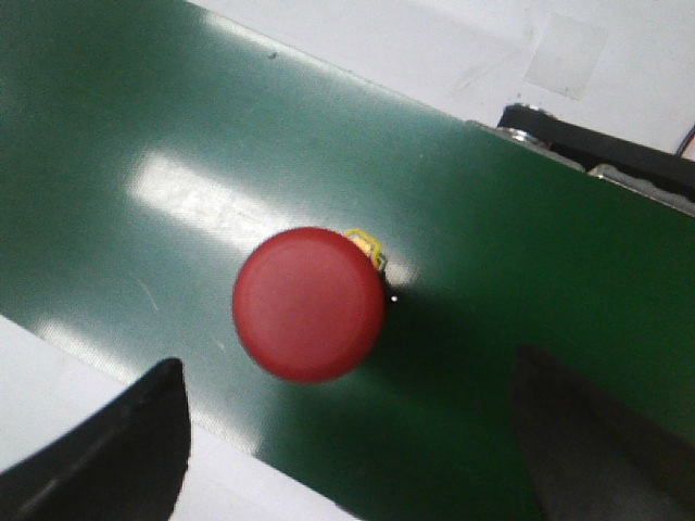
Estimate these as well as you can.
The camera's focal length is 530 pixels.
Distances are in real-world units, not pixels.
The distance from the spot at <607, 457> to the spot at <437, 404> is 12.2 cm.
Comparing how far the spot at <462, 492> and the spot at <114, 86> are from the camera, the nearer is the spot at <462, 492>.
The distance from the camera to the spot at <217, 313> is 20.7 cm.
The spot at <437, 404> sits 19.6 cm from the camera.
